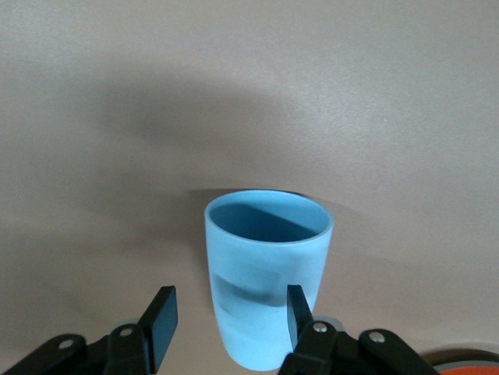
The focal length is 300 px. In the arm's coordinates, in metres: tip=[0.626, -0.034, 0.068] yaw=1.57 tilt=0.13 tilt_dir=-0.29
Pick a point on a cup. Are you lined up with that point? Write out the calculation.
Cup: at (265, 273)
Where the gripper would land: (231, 298)
Gap right in the picture ≈ 0.018 m
Gap up in the picture ≈ 0.023 m
Picture right, in the arm's axes = (cos(yaw), sin(yaw)) = (cos(1.57), sin(1.57)) = (0.001, 1.000)
Picture up, in the arm's axes = (-sin(yaw), cos(yaw)) = (-1.000, 0.001)
Move = gap right · picture right + gap up · picture up = 0.018 · (0.001, 1.000) + 0.023 · (-1.000, 0.001) = (-0.023, 0.018) m
Goal = tip + move = (0.626, -0.034) + (-0.023, 0.018) = (0.603, -0.016) m
Length of the move = √((-0.023)² + 0.018²) = 0.029 m
Lined up (within 0.02 m)? 0.029 ≥ 0.02, so no
